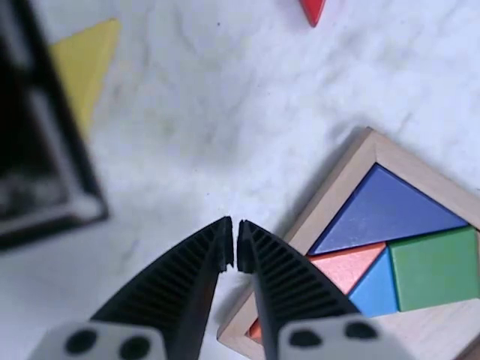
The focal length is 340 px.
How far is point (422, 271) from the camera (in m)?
0.14
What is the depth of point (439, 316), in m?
0.16
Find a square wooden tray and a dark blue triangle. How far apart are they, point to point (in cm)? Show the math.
Square wooden tray: pixel (330, 188), depth ≈ 14.0 cm
Dark blue triangle: pixel (385, 210), depth ≈ 13.9 cm
Offset across the image ≈ 2.4 cm
Depth offset = 14.0 - 13.9 = 0.1 cm
Straight-line distance = √(offset across the image² + depth offset²) = √(2.4² + 0.1²) = 2.4 cm
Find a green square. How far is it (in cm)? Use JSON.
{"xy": [435, 265], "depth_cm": 14.4}
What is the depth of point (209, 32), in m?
0.13
